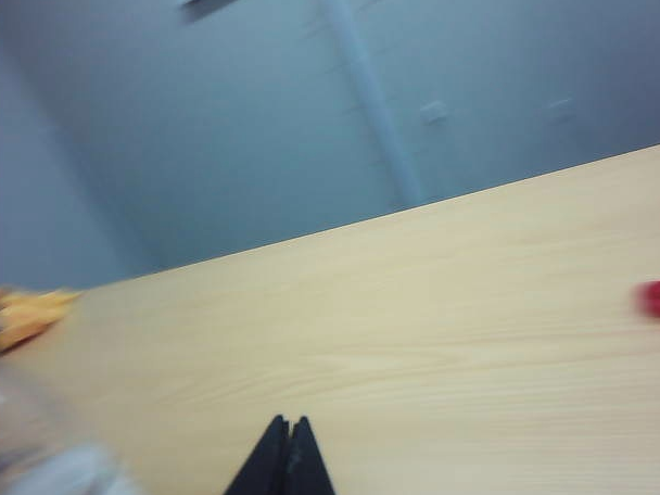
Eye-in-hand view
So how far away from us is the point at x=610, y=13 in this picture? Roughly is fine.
1.5 m.
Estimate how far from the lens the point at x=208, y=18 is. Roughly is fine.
2.0 m.
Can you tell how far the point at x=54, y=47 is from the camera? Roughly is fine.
2.2 m.
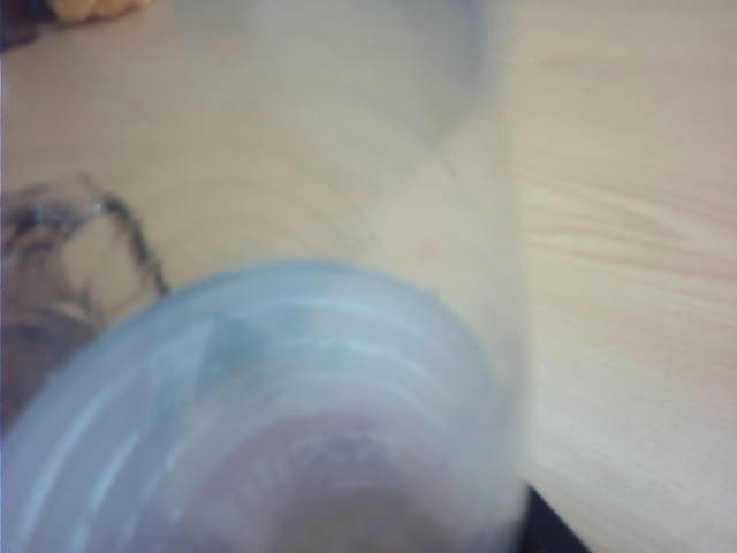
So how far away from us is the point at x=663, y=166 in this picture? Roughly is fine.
0.3 m.
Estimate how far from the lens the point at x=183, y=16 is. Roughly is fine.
0.7 m.
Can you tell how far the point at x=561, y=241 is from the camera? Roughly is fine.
0.3 m.
